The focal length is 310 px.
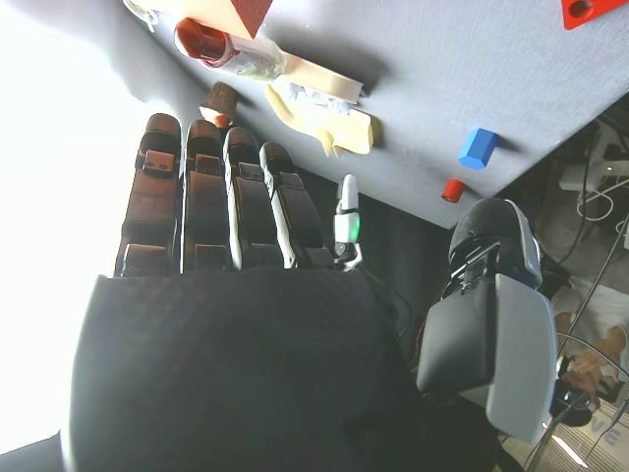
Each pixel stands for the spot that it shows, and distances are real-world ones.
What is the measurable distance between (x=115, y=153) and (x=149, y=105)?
0.404 feet

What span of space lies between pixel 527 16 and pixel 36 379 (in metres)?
0.808

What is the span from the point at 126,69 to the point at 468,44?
22.85 inches

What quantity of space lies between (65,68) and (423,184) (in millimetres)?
653

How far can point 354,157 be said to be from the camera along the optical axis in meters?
0.662

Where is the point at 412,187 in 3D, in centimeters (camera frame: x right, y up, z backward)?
(20.2, 12.3, -66.5)

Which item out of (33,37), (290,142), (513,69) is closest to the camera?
(513,69)

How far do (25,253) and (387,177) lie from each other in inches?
26.71

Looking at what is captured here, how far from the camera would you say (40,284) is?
51.1 centimetres

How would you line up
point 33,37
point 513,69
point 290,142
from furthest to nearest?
1. point 290,142
2. point 33,37
3. point 513,69

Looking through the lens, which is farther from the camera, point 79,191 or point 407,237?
point 407,237

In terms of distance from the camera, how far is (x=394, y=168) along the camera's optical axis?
2.015 feet

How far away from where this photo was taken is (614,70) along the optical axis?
0.223 meters

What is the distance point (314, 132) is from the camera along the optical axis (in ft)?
1.918

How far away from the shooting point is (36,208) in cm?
49.5

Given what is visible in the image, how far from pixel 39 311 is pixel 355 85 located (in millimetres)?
622

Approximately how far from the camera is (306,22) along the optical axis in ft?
1.089

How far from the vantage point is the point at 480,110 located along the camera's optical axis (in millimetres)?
339

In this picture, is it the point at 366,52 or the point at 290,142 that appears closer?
the point at 366,52

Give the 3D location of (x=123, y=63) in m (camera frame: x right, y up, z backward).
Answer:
(-0.351, 0.328, -0.543)

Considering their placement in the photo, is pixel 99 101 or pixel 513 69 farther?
pixel 99 101

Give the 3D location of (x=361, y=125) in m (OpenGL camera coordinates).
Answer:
(0.068, 0.187, -0.485)

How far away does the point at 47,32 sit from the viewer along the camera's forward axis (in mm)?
432
